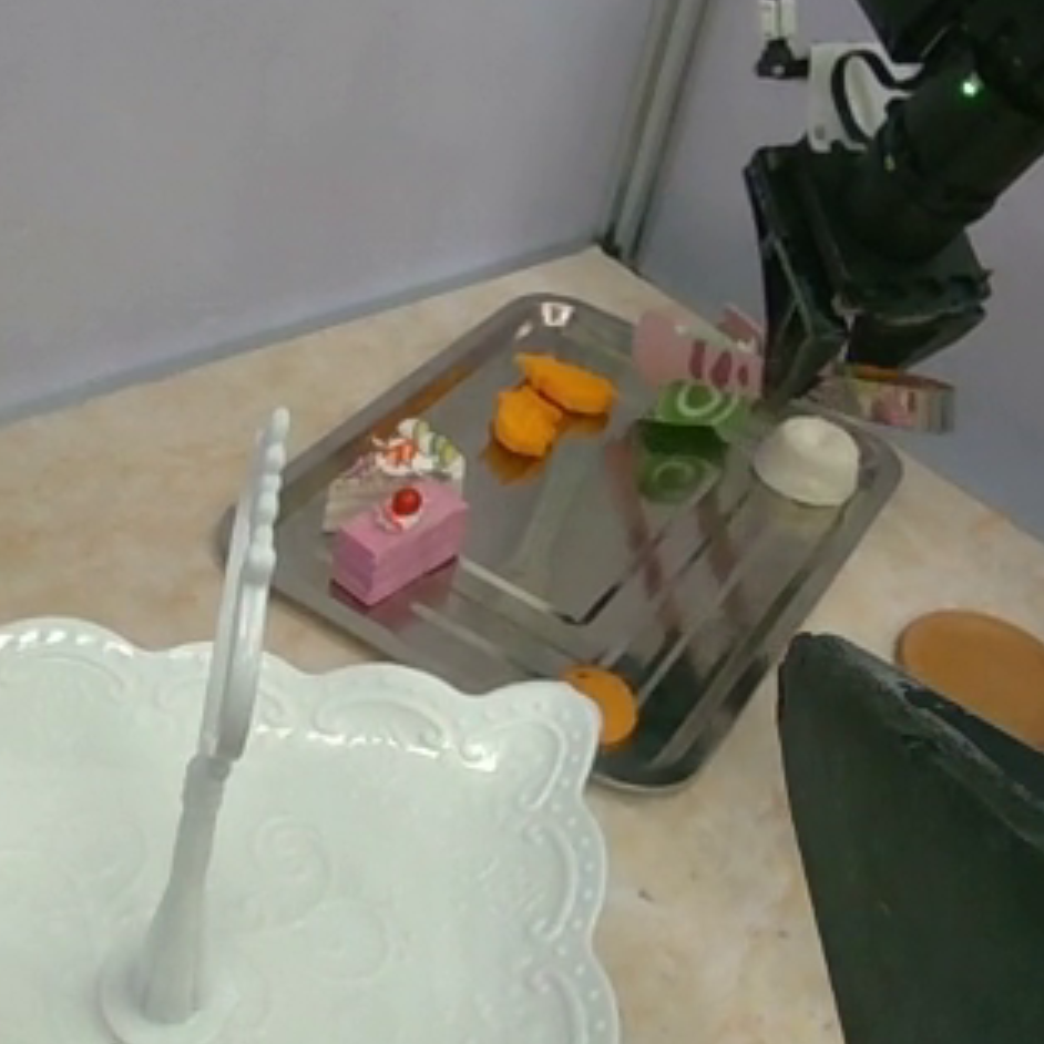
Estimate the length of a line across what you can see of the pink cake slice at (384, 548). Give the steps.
Physical span ~ 7.3 cm
Edges: (335, 578), (463, 502)
Span in the image = sqrt((463 - 335)**2 + (578 - 502)**2) = 149 px
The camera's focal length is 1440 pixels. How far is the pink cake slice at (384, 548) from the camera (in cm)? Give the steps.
Distance from the camera = focal length * physical span / span in the image = 1440 * 7.3 / 149 = 70.6 cm
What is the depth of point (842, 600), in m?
0.742
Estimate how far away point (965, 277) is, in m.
0.655
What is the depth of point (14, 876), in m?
0.250
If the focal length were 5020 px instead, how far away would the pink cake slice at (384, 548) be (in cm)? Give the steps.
Distance from the camera = focal length * physical span / span in the image = 5020 * 7.3 / 149 = 245.9 cm
